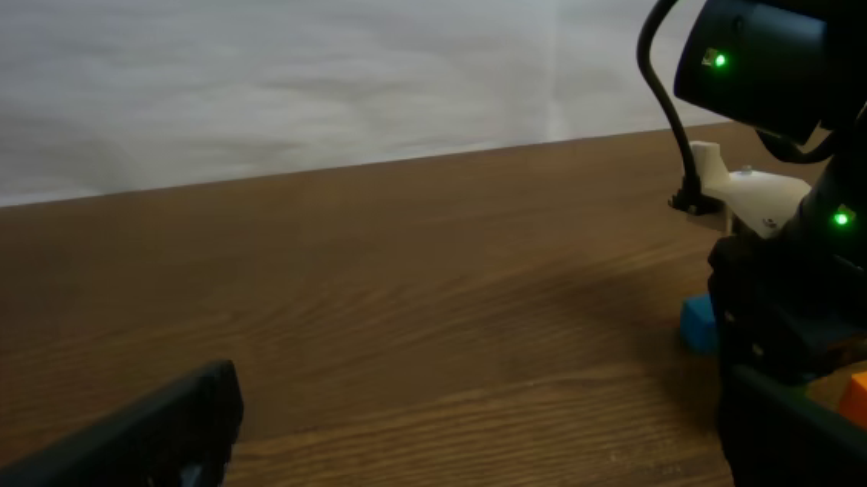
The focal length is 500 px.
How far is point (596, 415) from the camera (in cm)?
30.0
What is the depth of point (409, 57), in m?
0.584
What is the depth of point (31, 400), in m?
0.322
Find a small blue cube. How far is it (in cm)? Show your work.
Location: (700, 334)
Endpoints: (699, 296), (699, 352)
Size in the image = 352 - 296 = 56 px
True size: about 3.9 cm
Depth = focal length * true size / size in the image = 500 * 3.9 / 56 = 34.8 cm
